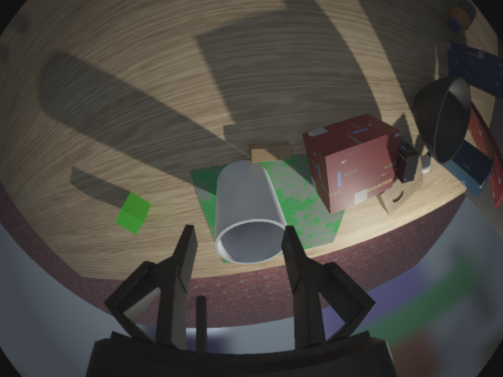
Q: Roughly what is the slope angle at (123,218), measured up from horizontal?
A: 0°
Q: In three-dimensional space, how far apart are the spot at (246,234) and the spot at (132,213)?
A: 16.3cm
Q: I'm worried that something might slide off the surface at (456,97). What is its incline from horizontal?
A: 65°
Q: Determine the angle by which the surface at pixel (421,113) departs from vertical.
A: 29°
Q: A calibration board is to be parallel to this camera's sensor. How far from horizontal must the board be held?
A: 37°
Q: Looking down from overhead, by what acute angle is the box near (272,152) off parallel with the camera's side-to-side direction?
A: 3°
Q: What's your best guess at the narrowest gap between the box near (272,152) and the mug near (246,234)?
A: 0.5cm
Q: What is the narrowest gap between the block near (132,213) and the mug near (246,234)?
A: 11.2cm
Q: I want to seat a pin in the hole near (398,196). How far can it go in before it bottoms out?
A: 0.4cm
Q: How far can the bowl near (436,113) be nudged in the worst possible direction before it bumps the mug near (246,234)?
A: 23.9cm
